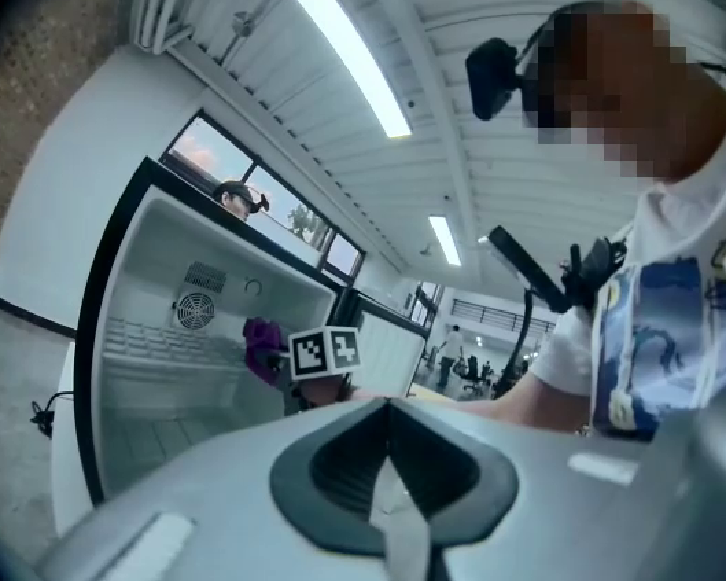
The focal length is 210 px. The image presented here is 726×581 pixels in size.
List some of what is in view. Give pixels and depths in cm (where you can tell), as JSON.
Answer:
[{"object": "cloth", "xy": [265, 330], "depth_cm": 34.5}, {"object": "fridge", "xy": [148, 324]}]

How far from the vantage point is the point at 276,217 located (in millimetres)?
2665

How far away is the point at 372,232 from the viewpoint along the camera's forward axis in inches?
142.73

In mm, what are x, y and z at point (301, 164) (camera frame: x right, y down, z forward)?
(-786, -1565, 2327)

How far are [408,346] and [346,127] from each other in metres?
2.140

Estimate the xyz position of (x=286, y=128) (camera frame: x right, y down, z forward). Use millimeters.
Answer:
(-911, -1853, 1984)

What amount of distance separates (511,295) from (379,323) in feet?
12.587

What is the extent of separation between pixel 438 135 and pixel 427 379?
4.086 m

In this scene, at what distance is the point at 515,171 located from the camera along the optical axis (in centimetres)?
137.5

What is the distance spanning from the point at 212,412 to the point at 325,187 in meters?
2.862

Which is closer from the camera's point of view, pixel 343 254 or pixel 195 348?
pixel 195 348

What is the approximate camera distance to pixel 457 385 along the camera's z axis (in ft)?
12.074

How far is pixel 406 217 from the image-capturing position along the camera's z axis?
291.1 cm

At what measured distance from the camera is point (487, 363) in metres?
3.582

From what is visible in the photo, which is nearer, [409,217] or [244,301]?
[244,301]

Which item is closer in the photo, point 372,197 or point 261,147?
point 261,147

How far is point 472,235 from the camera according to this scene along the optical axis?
2.270 meters

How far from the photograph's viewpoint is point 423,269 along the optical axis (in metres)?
4.353
